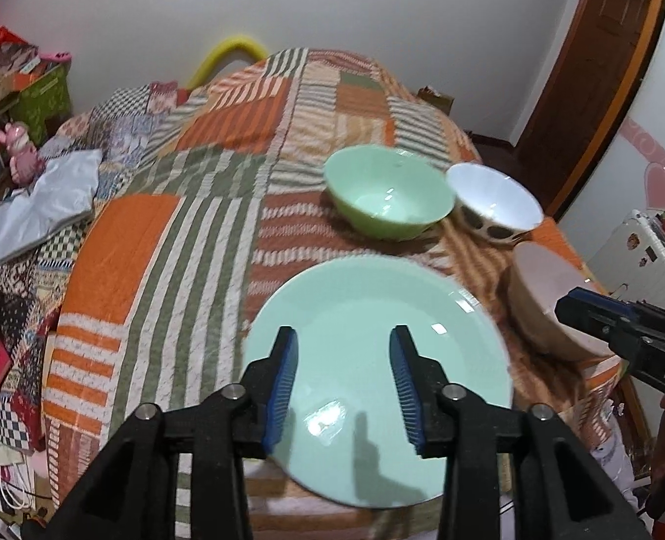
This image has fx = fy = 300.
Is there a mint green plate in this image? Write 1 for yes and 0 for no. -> 1
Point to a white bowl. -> (497, 207)
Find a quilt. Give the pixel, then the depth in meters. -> (173, 236), 0.283 m
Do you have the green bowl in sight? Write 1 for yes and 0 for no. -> 1
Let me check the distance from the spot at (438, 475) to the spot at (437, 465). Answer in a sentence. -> The spot at (438, 475) and the spot at (437, 465) sit about 0.007 m from each other.
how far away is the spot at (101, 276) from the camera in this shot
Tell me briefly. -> The scene depth at the spot at (101, 276) is 0.233 m.
